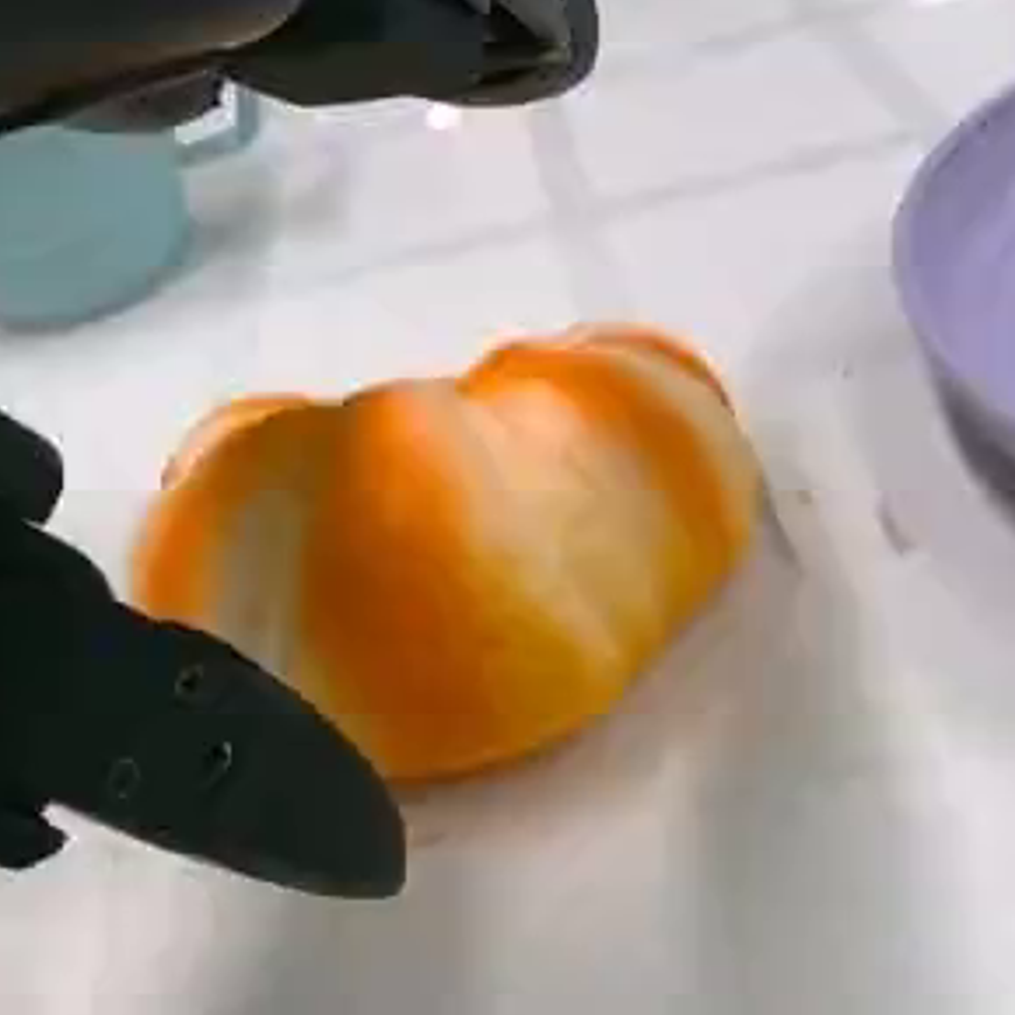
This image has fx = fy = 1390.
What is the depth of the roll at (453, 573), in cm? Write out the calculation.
Actual size: about 5.7 cm
Endpoints: (411, 378), (496, 772)
Size in the image = sqrt((496 - 411)^2 + (772 - 378)^2) = 403 px
Distance from the camera = focal length * actual size / size in the image = 1390 * 5.7 / 403 = 19.7 cm
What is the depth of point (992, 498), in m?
0.23
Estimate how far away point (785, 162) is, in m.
0.35
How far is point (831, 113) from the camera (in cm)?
36.3
